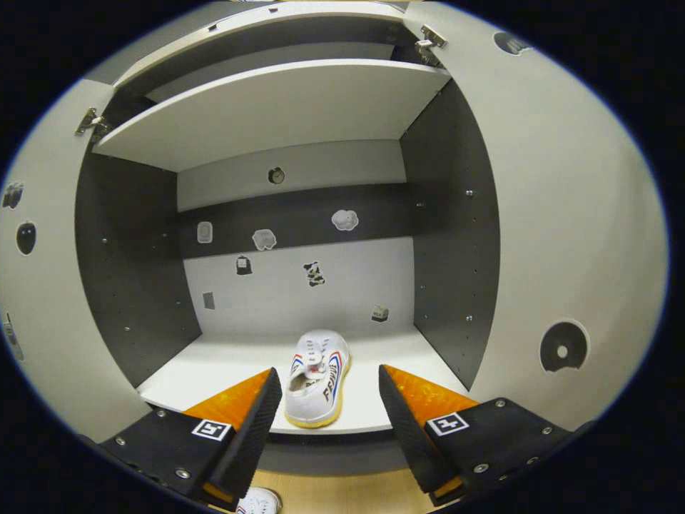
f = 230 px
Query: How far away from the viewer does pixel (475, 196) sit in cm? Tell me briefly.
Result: Looks like 20.1 centimeters.
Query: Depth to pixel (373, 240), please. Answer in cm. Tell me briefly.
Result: Maybe 44.3 centimeters.
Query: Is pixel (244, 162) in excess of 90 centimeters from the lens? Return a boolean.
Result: False
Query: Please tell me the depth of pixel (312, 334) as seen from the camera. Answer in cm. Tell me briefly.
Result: 39.2 centimeters from the camera.
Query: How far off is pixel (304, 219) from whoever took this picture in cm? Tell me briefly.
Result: Somewhere near 42.9 centimeters.
